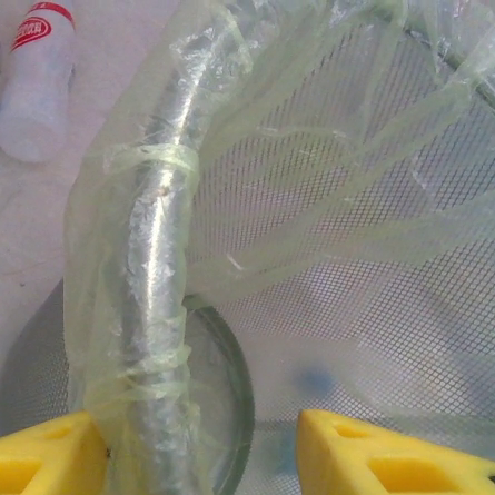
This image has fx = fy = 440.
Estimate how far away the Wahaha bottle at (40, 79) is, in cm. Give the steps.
Actual size: about 4.6 cm
Edge pixels: (8, 76), (68, 83)
Size in pixels = sqrt((68 - 8)^2 + (83 - 76)^2) = 60 px
Distance = focal length * actual size / size in pixels = 440 * 4.6 / 60 = 33.7 cm
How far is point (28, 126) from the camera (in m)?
0.337
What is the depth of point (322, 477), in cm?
7.5
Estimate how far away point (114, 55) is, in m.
0.457
